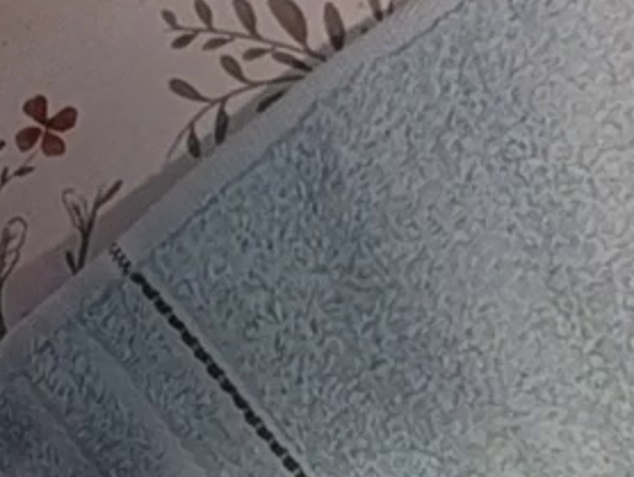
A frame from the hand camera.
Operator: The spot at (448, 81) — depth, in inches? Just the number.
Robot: 5.4
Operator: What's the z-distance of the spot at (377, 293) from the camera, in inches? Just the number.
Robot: 5.4
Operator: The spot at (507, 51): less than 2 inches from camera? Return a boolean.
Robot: False
